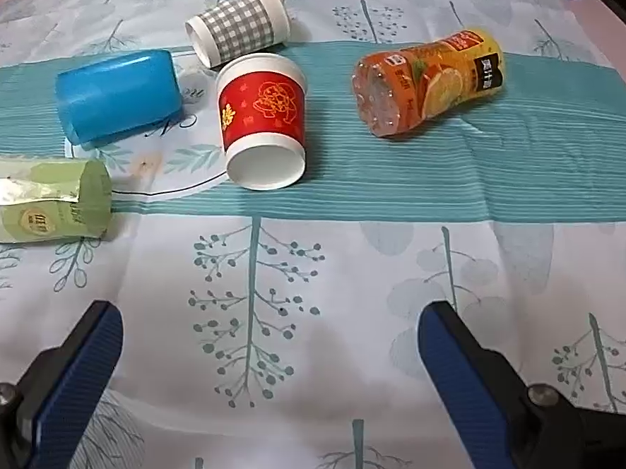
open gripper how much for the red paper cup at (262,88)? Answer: 0.055 meters
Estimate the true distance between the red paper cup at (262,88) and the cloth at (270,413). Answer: 0.202 meters
